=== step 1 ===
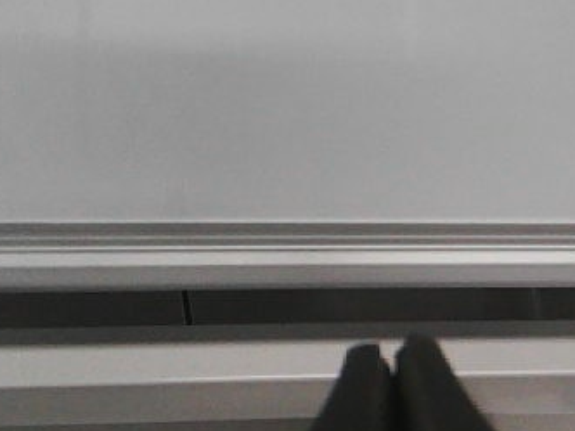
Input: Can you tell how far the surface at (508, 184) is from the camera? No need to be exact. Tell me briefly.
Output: Somewhere near 237 millimetres.
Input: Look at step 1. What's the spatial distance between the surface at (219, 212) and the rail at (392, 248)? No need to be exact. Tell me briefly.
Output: Looks like 52 millimetres.
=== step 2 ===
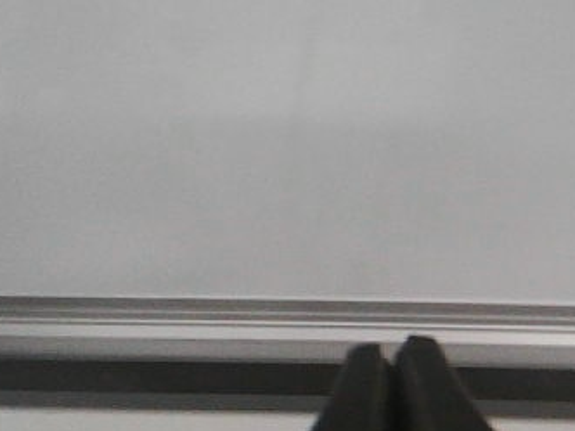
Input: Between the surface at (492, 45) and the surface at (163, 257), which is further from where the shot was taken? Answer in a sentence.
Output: The surface at (163, 257) sits farther back.
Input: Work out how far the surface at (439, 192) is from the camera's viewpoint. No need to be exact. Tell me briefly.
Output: Approximately 216 millimetres.
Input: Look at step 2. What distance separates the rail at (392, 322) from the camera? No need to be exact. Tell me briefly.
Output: 227 millimetres from the camera.
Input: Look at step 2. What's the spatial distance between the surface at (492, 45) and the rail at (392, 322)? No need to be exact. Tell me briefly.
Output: roughly 80 millimetres
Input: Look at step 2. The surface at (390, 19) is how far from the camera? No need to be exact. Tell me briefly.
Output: 191 millimetres.
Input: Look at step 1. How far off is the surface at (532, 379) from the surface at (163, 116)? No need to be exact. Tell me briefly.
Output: Looks like 130 millimetres.
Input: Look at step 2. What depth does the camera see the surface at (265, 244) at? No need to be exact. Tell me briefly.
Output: Estimated at 232 millimetres.
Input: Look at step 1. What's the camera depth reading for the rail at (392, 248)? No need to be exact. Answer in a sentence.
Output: Its depth is about 218 millimetres.
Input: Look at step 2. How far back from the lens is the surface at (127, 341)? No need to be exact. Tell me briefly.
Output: About 261 millimetres from the camera.
